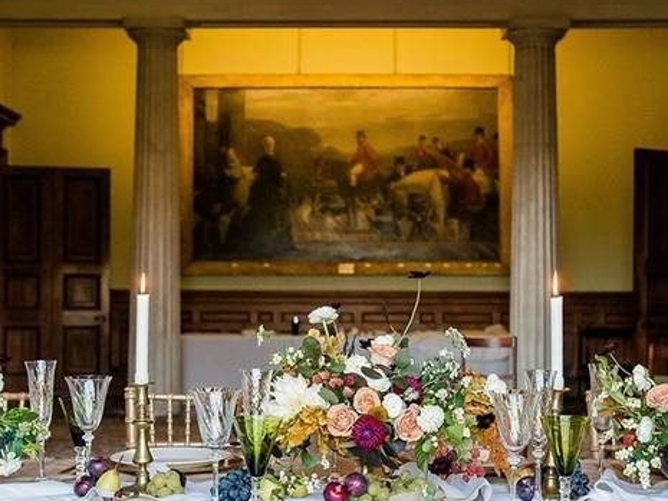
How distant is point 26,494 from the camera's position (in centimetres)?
260

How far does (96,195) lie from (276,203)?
1729mm

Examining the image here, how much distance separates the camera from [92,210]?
11.1 metres

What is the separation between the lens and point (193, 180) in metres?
11.6

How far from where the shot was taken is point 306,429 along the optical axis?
235cm

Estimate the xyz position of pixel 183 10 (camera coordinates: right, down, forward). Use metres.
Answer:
(-1.15, -1.83, 9.00)

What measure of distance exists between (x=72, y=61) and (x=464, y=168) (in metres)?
4.07

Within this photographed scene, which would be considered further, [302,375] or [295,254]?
[295,254]

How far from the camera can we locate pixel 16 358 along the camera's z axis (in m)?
11.2

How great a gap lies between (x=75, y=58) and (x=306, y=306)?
11.2ft

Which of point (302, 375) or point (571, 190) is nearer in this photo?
point (302, 375)

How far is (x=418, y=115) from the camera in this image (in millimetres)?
11624

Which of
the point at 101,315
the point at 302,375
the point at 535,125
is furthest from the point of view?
the point at 101,315

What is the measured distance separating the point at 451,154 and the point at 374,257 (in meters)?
1.27

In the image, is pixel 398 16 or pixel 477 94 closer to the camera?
pixel 398 16

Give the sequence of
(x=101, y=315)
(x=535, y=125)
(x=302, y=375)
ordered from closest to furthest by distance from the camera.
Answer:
(x=302, y=375) → (x=535, y=125) → (x=101, y=315)

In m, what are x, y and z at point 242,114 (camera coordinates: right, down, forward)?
(-0.90, -1.34, 11.61)

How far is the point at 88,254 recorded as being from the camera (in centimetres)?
1114

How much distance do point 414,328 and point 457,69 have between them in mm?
2672

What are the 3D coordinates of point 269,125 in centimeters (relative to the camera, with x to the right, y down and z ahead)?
(-64, -123, 1162)

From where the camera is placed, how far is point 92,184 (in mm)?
11119

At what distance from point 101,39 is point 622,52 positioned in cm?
523

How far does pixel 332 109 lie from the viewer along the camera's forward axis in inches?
458
